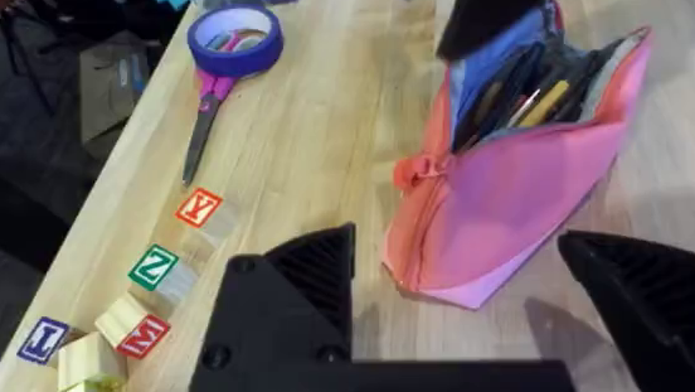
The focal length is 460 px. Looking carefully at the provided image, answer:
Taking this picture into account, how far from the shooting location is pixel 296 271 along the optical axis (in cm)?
16.4

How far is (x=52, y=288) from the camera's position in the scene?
15.16 inches

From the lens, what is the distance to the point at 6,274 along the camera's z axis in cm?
163.6

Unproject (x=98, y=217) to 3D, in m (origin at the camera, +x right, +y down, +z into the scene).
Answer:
(-0.225, 0.019, 0.420)

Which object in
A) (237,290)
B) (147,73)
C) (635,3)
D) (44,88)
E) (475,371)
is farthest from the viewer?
(44,88)

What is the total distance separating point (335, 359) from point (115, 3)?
8.307 ft

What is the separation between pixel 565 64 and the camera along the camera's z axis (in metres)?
0.332

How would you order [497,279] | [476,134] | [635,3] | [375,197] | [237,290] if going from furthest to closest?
[635,3] > [375,197] > [476,134] > [497,279] > [237,290]

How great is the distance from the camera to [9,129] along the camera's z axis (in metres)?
2.103

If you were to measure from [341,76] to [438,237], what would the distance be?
0.807ft

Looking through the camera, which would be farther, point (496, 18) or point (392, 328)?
point (392, 328)

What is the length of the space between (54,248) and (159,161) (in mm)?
1096

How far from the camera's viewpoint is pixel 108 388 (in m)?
0.310

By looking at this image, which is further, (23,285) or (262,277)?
(23,285)

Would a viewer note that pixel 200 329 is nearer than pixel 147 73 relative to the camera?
Yes

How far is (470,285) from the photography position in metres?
0.282

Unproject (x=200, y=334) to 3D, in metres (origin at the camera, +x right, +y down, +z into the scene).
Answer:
(-0.105, 0.099, 0.329)

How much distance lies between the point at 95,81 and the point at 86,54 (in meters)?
0.239

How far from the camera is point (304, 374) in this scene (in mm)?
115

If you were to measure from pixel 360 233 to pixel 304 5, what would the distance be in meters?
0.322

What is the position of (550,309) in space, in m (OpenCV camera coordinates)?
(0.127, 0.071, 0.284)

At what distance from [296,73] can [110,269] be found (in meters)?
0.251

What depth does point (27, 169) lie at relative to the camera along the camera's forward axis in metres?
1.915
